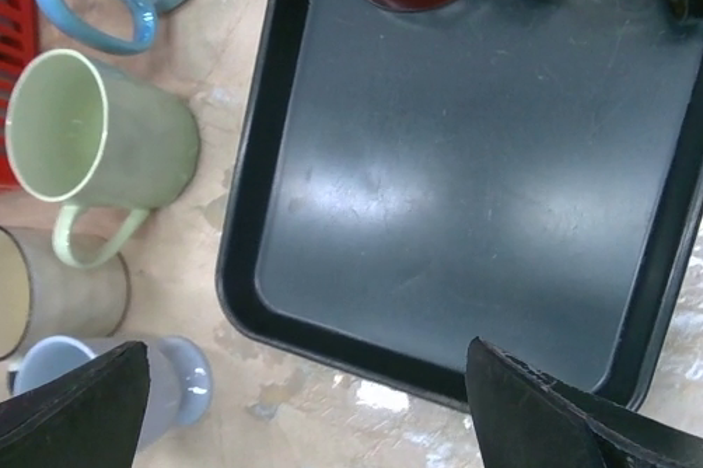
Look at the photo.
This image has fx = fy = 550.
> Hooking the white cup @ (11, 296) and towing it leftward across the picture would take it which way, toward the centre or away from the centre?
away from the centre
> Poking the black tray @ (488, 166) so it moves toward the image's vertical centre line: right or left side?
right
